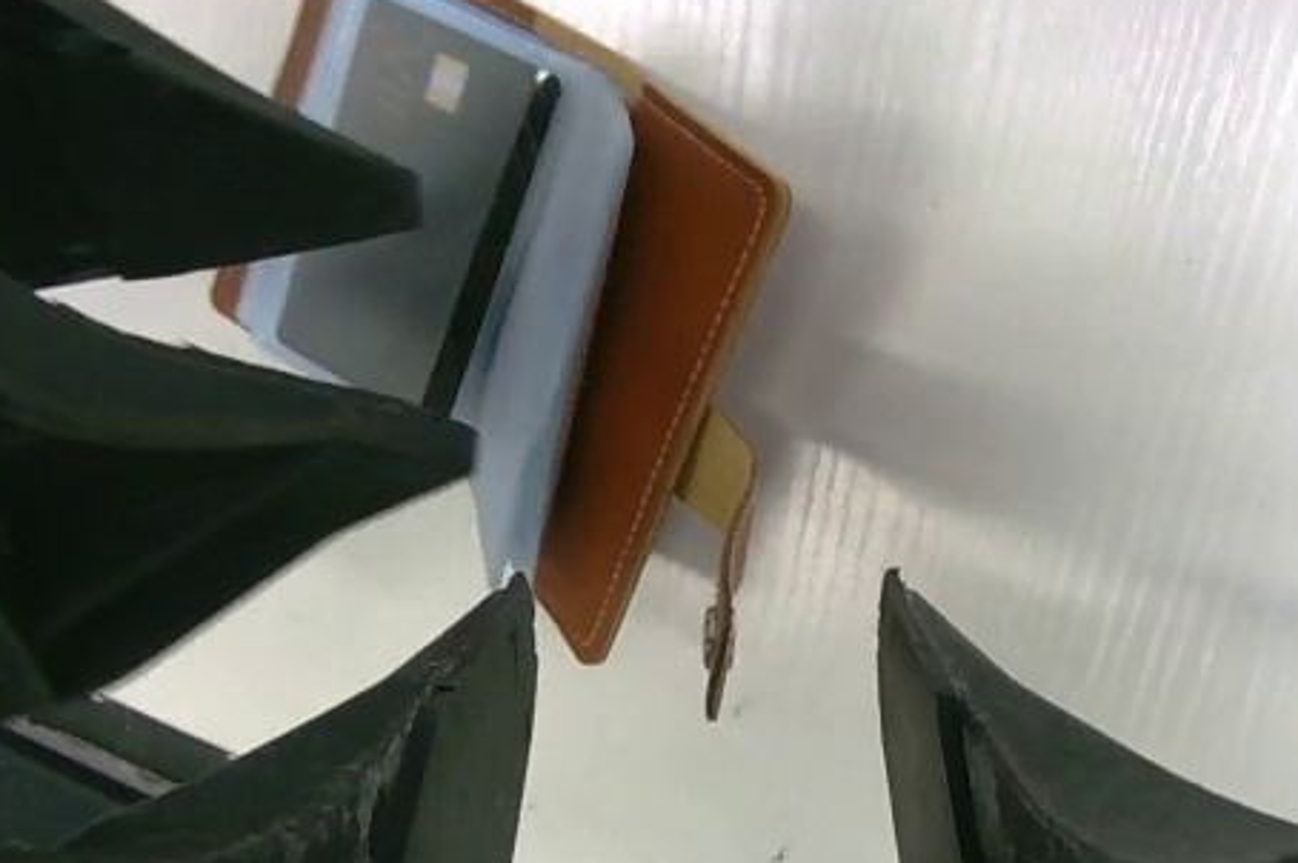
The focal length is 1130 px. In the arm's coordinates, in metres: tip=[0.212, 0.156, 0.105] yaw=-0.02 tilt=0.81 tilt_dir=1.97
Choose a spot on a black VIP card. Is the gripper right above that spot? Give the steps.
Black VIP card: pixel (384, 312)
Going straight down, the gripper lands at: (898, 502)
Gap right in the picture ≈ -0.118 m
Gap up in the picture ≈ 0.041 m
Picture right, in the arm's axes = (cos(yaw), sin(yaw)) = (cos(-0.02), sin(-0.02)) = (1.000, -0.020)
Picture up, in the arm's axes = (-sin(yaw), cos(yaw)) = (0.020, 1.000)
Move = gap right * picture right + gap up * picture up = -0.118 * (1.000, -0.020) + 0.041 * (0.020, 1.000) = (-0.117, 0.043) m
Goal = tip + move = (0.212, 0.156) + (-0.117, 0.043) = (0.095, 0.199) m
Length of the move = sqrt((-0.117)^2 + 0.043^2) = 0.125 m
Lined up (within 0.02 m)? 0.125 >= 0.02, so no
